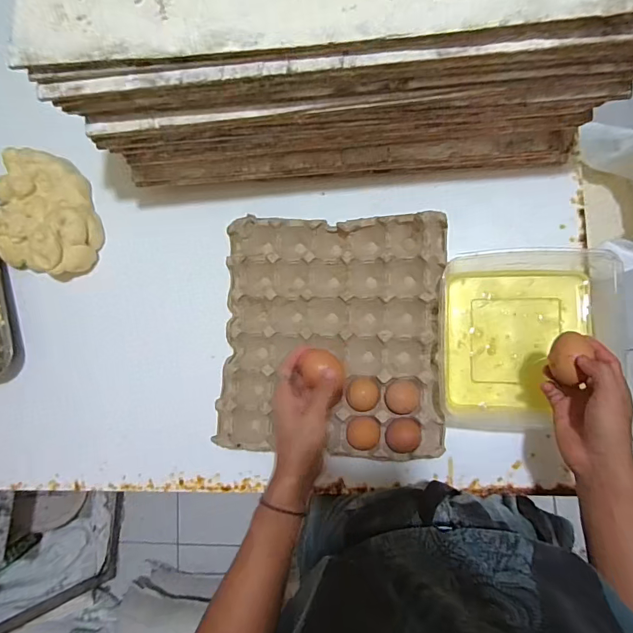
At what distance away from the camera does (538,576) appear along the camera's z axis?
311mm

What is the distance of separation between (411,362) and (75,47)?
495 mm

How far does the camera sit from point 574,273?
20.86 inches

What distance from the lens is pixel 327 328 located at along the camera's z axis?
21.94 inches

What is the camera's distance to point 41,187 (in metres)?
0.674

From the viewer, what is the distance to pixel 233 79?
0.425 metres

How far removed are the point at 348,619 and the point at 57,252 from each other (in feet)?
2.021

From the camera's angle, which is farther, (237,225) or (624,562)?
(237,225)

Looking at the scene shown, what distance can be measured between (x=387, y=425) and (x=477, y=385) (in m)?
0.132

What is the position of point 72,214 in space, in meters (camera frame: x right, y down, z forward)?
(-0.355, -0.144, 0.644)

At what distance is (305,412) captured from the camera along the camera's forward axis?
0.410m

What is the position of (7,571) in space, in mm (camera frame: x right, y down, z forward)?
(-1019, 850, 1380)

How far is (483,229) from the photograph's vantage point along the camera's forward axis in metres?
0.594

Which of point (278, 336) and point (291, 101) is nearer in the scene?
point (291, 101)

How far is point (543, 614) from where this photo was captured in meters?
0.277

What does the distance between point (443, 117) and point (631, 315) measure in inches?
42.49

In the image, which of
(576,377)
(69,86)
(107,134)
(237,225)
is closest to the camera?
(576,377)

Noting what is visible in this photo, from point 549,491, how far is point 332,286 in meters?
0.384

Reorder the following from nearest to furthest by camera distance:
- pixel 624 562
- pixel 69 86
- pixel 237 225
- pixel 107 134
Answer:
pixel 624 562, pixel 69 86, pixel 107 134, pixel 237 225

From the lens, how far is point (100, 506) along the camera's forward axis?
1454 mm

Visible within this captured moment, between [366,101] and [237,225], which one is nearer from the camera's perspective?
[366,101]

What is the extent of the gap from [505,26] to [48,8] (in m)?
0.434

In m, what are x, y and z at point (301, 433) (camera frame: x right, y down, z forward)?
(-0.014, 0.115, 0.402)
